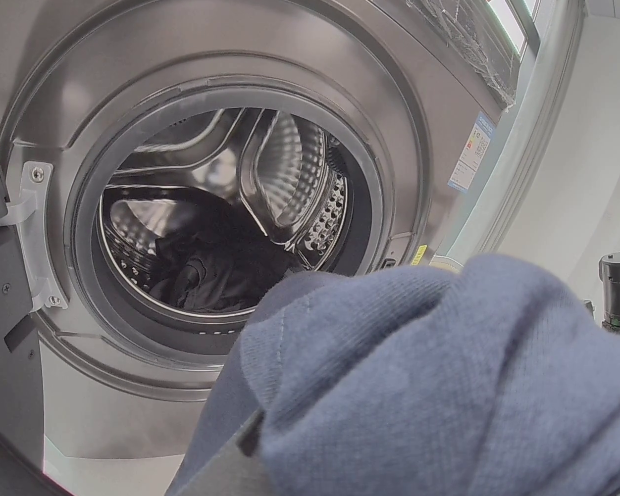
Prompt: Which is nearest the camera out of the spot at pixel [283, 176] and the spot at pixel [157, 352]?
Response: the spot at pixel [157, 352]

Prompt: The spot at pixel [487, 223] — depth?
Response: 156.5 centimeters

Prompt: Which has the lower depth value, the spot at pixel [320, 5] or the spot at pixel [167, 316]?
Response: the spot at pixel [320, 5]

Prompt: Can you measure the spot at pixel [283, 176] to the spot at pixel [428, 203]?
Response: 31.8 centimeters

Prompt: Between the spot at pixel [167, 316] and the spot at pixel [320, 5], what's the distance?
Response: 36.1 centimeters

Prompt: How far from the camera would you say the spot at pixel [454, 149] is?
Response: 27.1 centimeters

